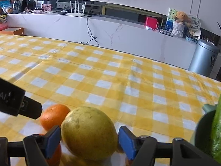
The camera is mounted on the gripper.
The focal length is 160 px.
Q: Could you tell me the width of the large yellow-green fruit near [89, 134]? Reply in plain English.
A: Close to 0.058 metres.
